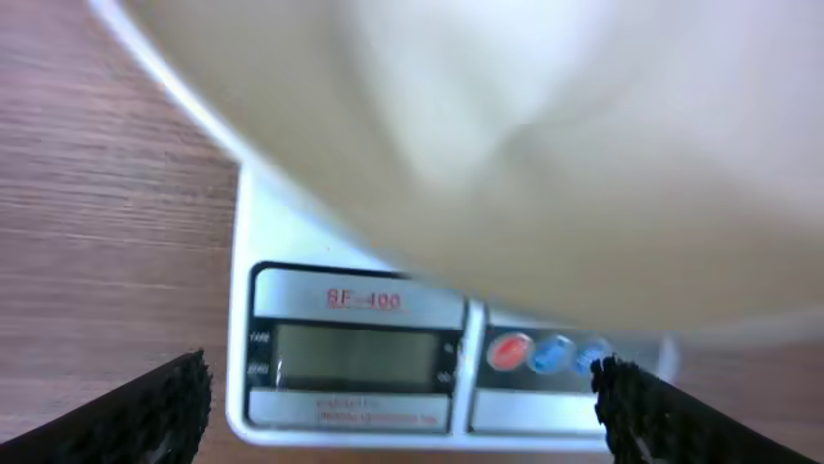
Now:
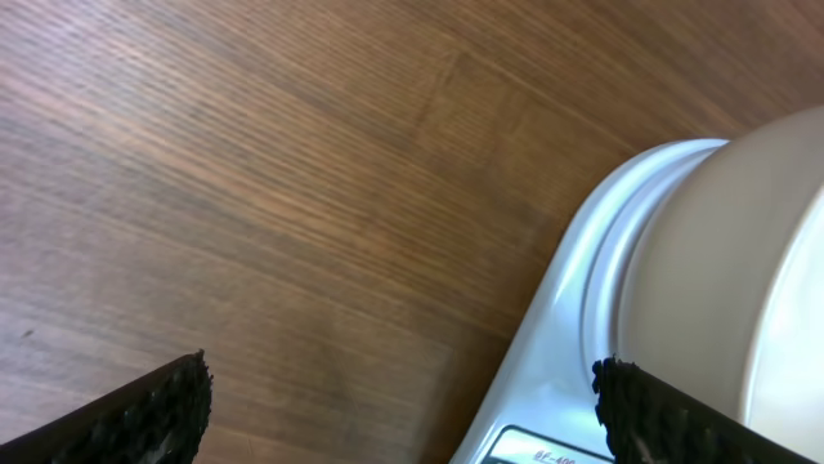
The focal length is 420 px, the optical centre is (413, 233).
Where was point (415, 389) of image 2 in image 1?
[162, 267]
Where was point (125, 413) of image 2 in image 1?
on the gripper
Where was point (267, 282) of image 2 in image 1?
out of view
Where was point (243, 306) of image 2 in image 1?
out of view
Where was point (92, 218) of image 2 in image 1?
out of view
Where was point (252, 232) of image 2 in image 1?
out of view
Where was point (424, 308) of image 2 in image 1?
[126, 156]
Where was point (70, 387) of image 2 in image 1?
out of view
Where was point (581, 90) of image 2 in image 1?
out of view
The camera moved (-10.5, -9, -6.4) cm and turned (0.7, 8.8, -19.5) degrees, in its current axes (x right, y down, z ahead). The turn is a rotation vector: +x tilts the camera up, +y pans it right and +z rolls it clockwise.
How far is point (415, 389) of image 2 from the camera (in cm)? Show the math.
Match in image 1: (162, 267)
Lens distortion: small
Corrected for the turn = (162, 267) rotated by (-0.7, -8.8, 19.5) degrees = (69, 169)
Shift in x = 69 - 415 = -346 px
Pixels from centre = 69 - 413 = -344 px
Depth = (focal length · move right - pixels from centre · move ahead) / shift = (420 · (-10.5) - (-344) · (-6.4)) / (-346) = (-4410 - 2201.6) / (-346) = -6611.6 / (-346) = 19.1 cm
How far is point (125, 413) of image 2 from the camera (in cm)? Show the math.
Match in image 1: it moves with the camera, so can't triangulate
Estimated depth ≈ 6.9 cm
